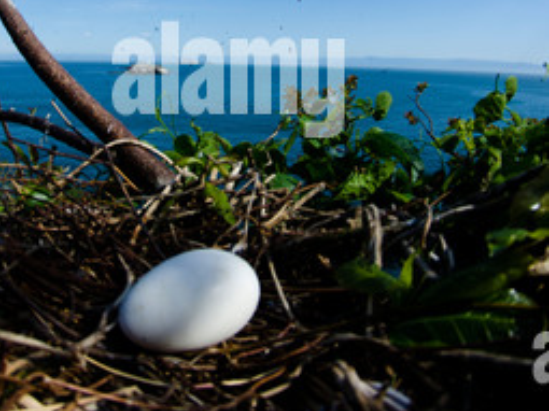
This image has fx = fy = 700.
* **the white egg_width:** 0.048 metres
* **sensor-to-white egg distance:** 0.341 metres
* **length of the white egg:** 0.072 metres
